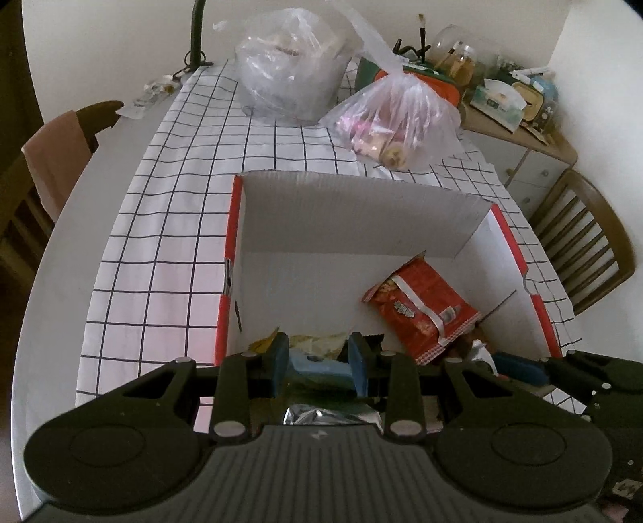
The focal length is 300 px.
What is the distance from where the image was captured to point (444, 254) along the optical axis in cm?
36.4

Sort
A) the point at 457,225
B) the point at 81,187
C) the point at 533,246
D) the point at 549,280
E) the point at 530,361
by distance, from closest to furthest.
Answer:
the point at 530,361 → the point at 457,225 → the point at 81,187 → the point at 549,280 → the point at 533,246

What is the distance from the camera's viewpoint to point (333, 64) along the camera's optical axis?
0.431 meters

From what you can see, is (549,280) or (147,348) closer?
(147,348)

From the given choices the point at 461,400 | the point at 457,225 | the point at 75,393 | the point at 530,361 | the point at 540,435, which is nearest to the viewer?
the point at 540,435

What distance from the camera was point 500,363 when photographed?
0.199m

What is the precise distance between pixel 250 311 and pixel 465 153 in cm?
55.5

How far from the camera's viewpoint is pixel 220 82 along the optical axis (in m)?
0.549

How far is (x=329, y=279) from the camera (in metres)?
0.327

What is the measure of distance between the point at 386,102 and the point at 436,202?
220mm

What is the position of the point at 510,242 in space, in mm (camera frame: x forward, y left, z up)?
(266, -200, 27)

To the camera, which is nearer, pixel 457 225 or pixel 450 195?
pixel 450 195

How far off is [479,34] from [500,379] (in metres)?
1.062

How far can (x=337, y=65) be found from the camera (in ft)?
1.431

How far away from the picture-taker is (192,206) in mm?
356

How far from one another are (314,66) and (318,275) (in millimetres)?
354

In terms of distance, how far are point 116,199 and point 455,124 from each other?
1.885 ft

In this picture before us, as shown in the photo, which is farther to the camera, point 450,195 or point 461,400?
point 450,195

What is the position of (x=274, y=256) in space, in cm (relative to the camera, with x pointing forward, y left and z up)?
(33.1, 4.8, 1.3)

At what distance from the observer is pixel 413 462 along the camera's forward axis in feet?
0.157

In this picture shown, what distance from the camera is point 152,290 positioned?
0.283 m

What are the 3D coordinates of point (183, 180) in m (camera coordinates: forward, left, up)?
(0.380, 0.188, 0.124)

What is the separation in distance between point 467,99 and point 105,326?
0.991 meters
